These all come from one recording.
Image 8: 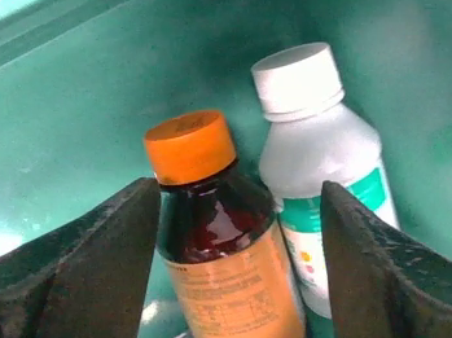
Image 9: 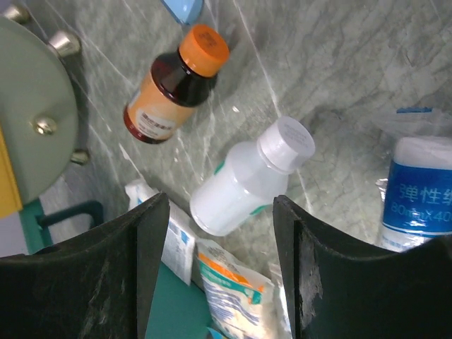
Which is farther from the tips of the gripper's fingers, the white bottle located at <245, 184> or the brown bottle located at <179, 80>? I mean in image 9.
the brown bottle
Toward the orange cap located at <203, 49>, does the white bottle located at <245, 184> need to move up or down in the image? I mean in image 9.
up
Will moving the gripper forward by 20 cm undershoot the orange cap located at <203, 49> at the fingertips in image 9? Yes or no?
no
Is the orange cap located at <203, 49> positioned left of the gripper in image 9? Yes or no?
yes
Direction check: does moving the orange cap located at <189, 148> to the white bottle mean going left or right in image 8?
right
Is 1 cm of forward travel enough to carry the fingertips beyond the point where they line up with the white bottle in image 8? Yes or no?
no
